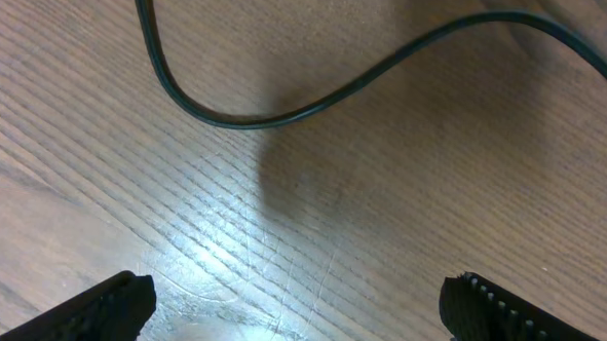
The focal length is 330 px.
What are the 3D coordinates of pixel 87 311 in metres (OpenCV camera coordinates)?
(-0.046, 0.030, 0.069)

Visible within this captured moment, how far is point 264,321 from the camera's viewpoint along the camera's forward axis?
0.180 metres

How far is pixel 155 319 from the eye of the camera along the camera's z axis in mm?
182

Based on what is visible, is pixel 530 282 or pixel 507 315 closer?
pixel 507 315

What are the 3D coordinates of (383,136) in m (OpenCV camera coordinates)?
(0.040, -0.017, 0.168)

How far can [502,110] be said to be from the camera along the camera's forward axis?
16.5cm

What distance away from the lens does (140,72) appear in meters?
0.168

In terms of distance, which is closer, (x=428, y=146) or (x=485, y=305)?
(x=485, y=305)

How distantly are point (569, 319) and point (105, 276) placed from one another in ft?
0.821

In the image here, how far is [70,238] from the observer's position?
0.585 ft

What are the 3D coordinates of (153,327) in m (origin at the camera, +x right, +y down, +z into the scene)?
(-0.084, 0.087, 0.183)

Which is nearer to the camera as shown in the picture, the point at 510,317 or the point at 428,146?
the point at 510,317

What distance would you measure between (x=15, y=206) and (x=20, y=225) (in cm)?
1.0

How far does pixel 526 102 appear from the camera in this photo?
16.4 cm

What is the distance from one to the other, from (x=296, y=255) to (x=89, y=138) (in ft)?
0.409

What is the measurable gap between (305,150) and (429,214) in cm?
7.2

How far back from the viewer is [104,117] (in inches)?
6.73

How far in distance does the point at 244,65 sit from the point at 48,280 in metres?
0.161

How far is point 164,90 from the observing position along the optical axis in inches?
6.64

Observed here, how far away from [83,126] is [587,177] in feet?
0.850

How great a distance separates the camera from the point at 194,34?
165 mm
